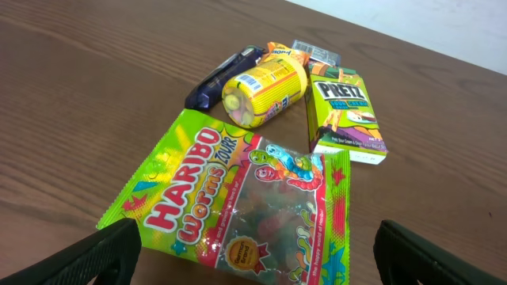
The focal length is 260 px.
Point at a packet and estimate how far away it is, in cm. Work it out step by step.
Pixel: (234, 202)
Edges: (136, 171), (348, 229)
Span in the image = sqrt((348 - 136)^2 + (229 - 171)^2) = 220 px
Real span ≈ 18.5 cm
Depth = focal length * real span / span in the image = 260 * 18.5 / 220 = 21.9 cm
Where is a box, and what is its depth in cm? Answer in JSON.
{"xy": [342, 119], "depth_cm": 28.4}
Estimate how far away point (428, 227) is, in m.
0.25
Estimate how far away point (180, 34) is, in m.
0.38
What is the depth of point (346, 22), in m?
0.54
